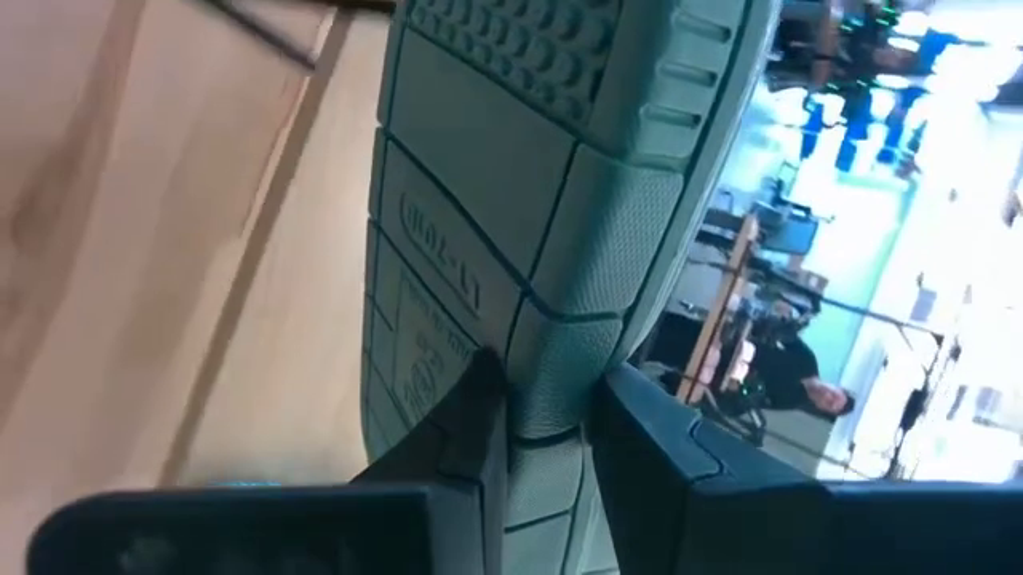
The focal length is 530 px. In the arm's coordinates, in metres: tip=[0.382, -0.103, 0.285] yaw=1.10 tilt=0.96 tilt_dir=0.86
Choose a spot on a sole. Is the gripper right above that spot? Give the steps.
Sole: at (544, 377)
Spot straight below the gripper: (437, 321)
Error right in the image ≈ -0.014 m (as if seen from straight overhead; perspective puts the point's pixel right of the landing spot)
Error up in the image ≈ 0.013 m (as if seen from straight overhead; perspective puts the point's pixel below the landing spot)
Image right, in the arm's axes = (cos(yaw), sin(yaw)) = (cos(1.10), sin(1.10)) = (0.454, 0.891)
Image up, in the arm's axes = (-sin(yaw), cos(yaw)) = (-0.891, 0.454)
Move = error right × image right + error up × image up = -0.014 × (0.454, 0.891) + 0.013 × (-0.891, 0.454) = (-0.018, -0.007) m
New position = tip + move = (0.382, -0.103) + (-0.018, -0.007) = (0.364, -0.110) m
Length of the move = √((-0.018)² + (-0.007)²) = 0.019 m
Lined up (within 0.02 m)? 0.019 < 0.02, so yes
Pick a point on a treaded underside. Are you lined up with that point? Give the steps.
Treaded underside: at (480, 210)
Spot straight below the gripper: (437, 321)
Error right in the image ≈ 0.001 m
Error up in the image ≈ 0.031 m
Image right, in the arm's axes = (cos(yaw), sin(yaw)) = (cos(1.10), sin(1.10)) = (0.454, 0.891)
Image up, in the arm's axes = (-sin(yaw), cos(yaw)) = (-0.891, 0.454)
Move = error right × image right + error up × image up = 0.001 × (0.454, 0.891) + 0.031 × (-0.891, 0.454) = (-0.027, 0.015) m
New position = tip + move = (0.382, -0.103) + (-0.027, 0.015) = (0.355, -0.088) m
Length of the move = √((-0.027)² + 0.015²) = 0.031 m
Lined up (within 0.02 m)? 0.031 ≥ 0.02, so no
